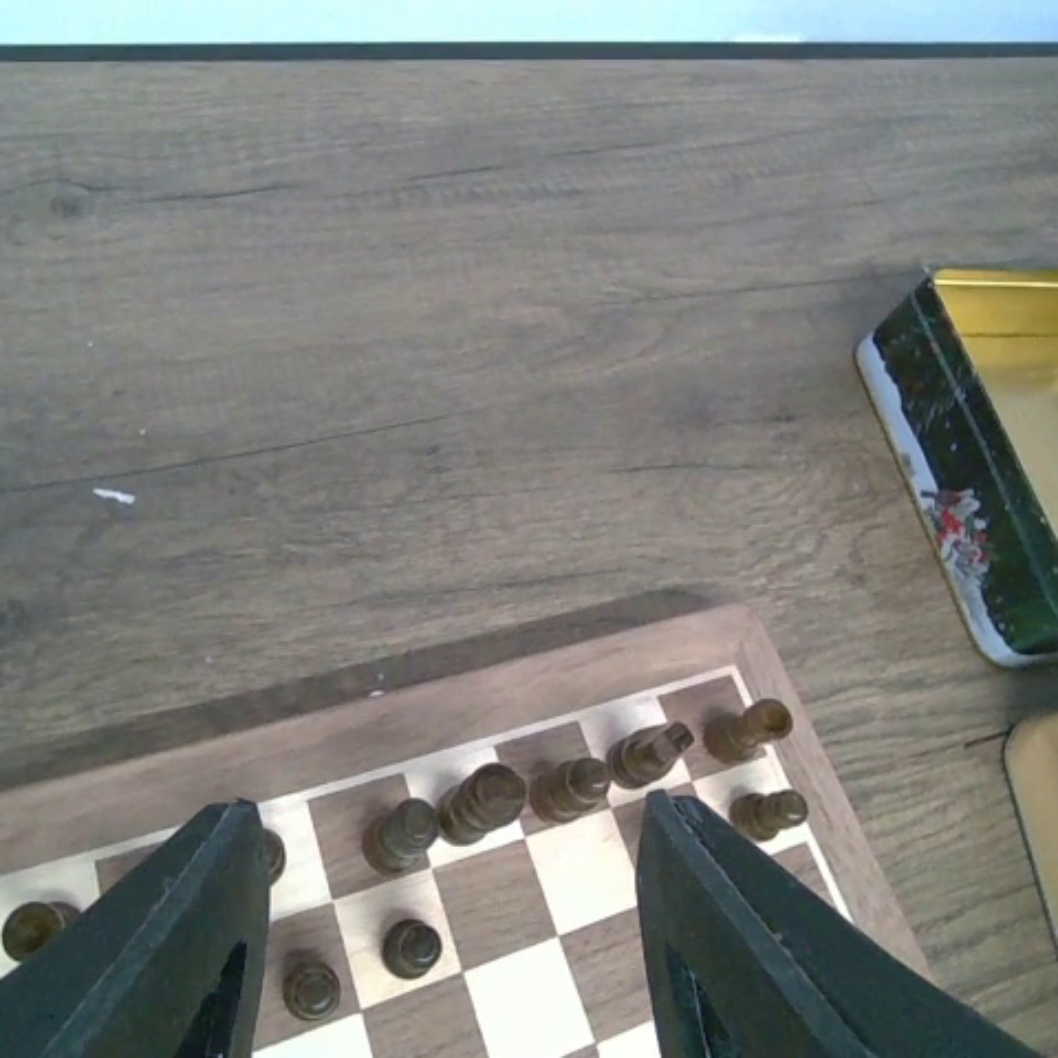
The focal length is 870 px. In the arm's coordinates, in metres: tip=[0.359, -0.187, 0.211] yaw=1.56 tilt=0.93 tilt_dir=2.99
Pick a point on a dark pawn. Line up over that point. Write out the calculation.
Dark pawn: at (413, 946)
Spot straight below the gripper: (338, 935)
Gap right in the picture ≈ 0.019 m
Gap up in the picture ≈ -0.004 m
Picture right, in the arm's axes = (cos(yaw), sin(yaw)) = (cos(1.56), sin(1.56)) = (0.011, 1.000)
Picture up, in the arm's axes = (-sin(yaw), cos(yaw)) = (-1.000, 0.011)
Move = gap right * picture right + gap up * picture up = 0.019 * (0.011, 1.000) + (-0.004) * (-1.000, 0.011) = (0.004, 0.019) m
New position = tip + move = (0.359, -0.187) + (0.004, 0.019) = (0.363, -0.168) m
Distance to move = sqrt(0.004^2 + 0.019^2) = 0.019 m
Lined up already (within 0.02 m)? 0.019 < 0.02, so yes
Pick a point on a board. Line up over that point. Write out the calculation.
Board: at (536, 979)
Spot straight below the gripper: (338, 935)
Gap right in the picture ≈ 0.058 m
Gap up in the picture ≈ -0.011 m
Picture right, in the arm's axes = (cos(yaw), sin(yaw)) = (cos(1.56), sin(1.56)) = (0.011, 1.000)
Picture up, in the arm's axes = (-sin(yaw), cos(yaw)) = (-1.000, 0.011)
Move = gap right * picture right + gap up * picture up = 0.058 * (0.011, 1.000) + (-0.011) * (-1.000, 0.011) = (0.012, 0.058) m
New position = tip + move = (0.359, -0.187) + (0.012, 0.058) = (0.371, -0.129) m
Distance to move = sqrt(0.012^2 + 0.058^2) = 0.059 m
Lined up already (within 0.02 m)? 0.059 >= 0.02, so no
